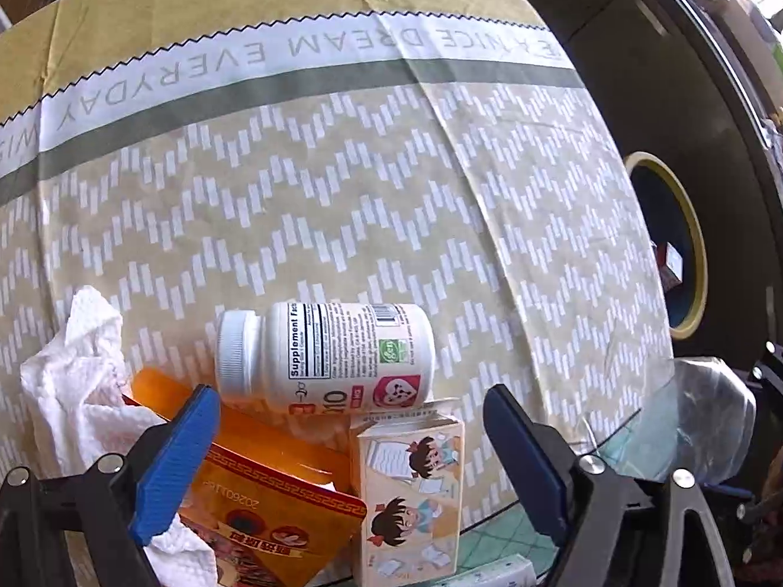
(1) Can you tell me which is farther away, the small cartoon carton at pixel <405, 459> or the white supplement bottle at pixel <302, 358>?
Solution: the small cartoon carton
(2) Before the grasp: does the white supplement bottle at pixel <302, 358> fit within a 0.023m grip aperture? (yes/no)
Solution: no
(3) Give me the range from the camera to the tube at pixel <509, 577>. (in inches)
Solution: ~5.9in
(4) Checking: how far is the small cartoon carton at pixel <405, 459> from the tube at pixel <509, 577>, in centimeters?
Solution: ~11.2cm
